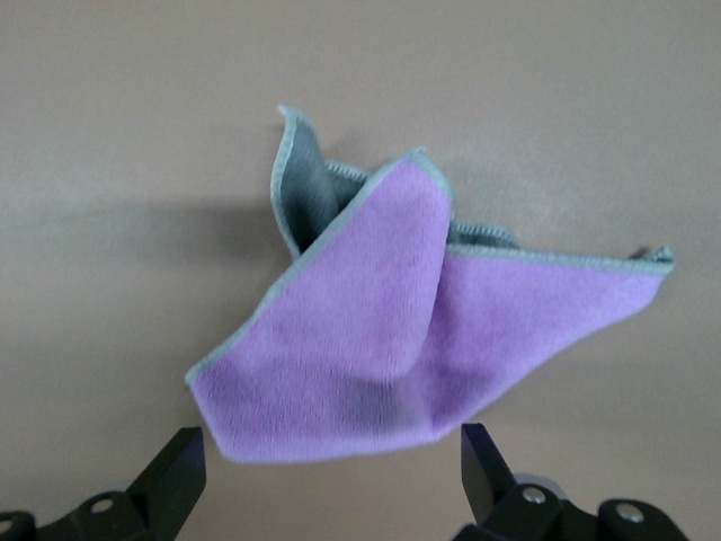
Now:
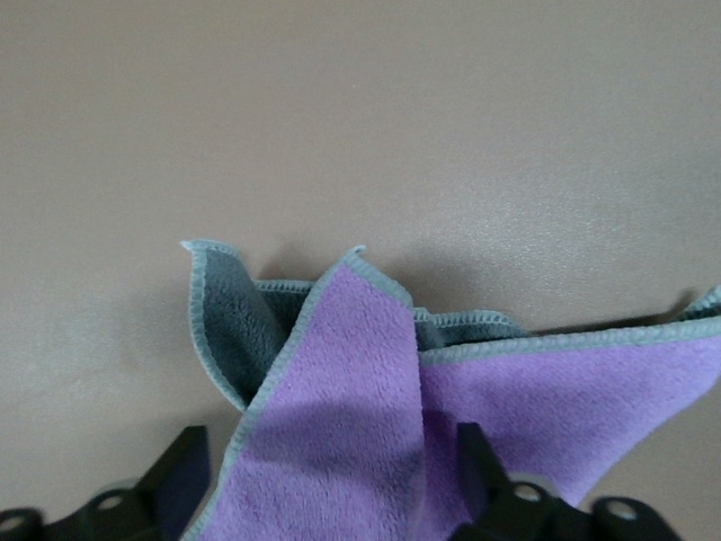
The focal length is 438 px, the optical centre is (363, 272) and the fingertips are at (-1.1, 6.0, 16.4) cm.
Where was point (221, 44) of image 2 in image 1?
out of view
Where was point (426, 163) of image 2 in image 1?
[481, 96]
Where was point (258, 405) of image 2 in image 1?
[311, 254]
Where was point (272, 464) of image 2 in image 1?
[308, 303]
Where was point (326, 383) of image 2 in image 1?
[369, 248]
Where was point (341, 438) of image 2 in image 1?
[370, 292]
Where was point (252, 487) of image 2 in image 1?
[287, 318]
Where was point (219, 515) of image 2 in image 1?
[251, 337]
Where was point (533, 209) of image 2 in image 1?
[553, 156]
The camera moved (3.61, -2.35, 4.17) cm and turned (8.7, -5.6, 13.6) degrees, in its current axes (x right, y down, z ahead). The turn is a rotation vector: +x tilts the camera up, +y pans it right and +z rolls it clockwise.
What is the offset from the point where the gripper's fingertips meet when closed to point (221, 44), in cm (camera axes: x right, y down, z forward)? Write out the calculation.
Same point in image 1: out of view, so can't triangulate
Estimated depth: about 19.8 cm
Right of the camera = (x - centre x) * depth / focal length = (221 - 363) * 19.8 / 438 = -6.4 cm
Down from the camera = (y - centre y) * depth / focal length = (44 - 272) * 19.8 / 438 = -10.3 cm
From the fingertips = (right, down, depth) - fingertips = (-6.4, -10.3, 19.8) - (-1.1, 6.0, 16.4) = (-5.3, -16.3, 3.4) cm
If I closed now, would that point be between the fingertips? no
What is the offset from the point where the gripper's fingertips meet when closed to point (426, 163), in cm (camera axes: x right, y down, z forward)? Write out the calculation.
Same point in image 1: (481, 96)
Lens distortion: small
Corrected for the turn = (481, 96) rotated by (-8.7, 5.6, -13.6) degrees = (484, 139)
Disparity in x = 484 - 426 = 58 px
Pixels from centre = 484 - 363 = 121 px
Depth = (focal length * move right - pixels from centre * move ahead) / disparity = (438 * 3.61 - 121 * 4.17) / 58 = (1581.18 - 504.57) / 58 = 1076.61 / 58 = 18.6 cm
Right of the camera = (x - centre x) * depth / focal length = (426 - 363) * 18.6 / 438 = 2.7 cm
Down from the camera = (y - centre y) * depth / focal length = (163 - 272) * 18.6 / 438 = -4.6 cm
From the fingertips = (right, down, depth) - fingertips = (2.7, -4.6, 18.6) - (-1.1, 6.0, 16.4) = (3.8, -10.6, 2.2) cm
If I closed now, would that point be between the fingertips? no
